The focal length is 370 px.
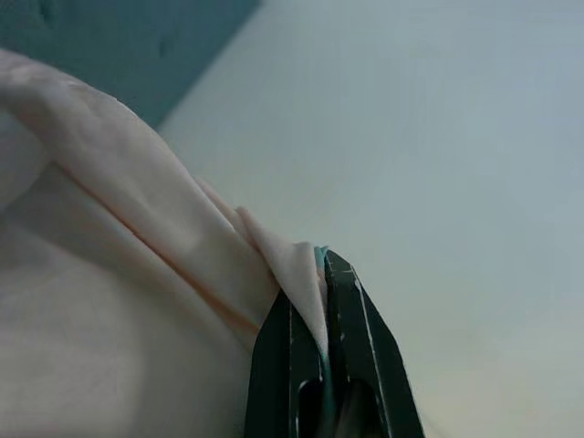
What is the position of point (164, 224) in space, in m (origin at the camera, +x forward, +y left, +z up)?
(0.105, 0.037, -0.002)

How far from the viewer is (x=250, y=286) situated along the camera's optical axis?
0.099 m

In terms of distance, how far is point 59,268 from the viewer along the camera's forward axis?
101 millimetres

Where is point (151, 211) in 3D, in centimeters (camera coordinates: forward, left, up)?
(10.5, 4.0, 0.2)

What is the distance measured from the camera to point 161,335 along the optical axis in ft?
0.315

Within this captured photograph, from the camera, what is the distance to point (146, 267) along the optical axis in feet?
0.337

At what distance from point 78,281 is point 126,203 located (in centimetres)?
2.4

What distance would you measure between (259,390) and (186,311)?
0.130 feet

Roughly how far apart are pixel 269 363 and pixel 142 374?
0.119ft

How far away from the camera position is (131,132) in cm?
10.7

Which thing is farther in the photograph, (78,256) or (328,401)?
(78,256)

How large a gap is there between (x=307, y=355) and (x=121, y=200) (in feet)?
0.225

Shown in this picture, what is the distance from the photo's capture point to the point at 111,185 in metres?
0.104

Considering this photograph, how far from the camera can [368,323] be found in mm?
72

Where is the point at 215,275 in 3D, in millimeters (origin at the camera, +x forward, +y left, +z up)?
(101, 22, -15)

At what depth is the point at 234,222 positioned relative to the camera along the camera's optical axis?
111 mm

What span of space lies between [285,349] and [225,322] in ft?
0.102

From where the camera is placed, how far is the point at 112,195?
4.11 inches

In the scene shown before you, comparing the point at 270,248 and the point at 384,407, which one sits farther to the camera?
the point at 270,248
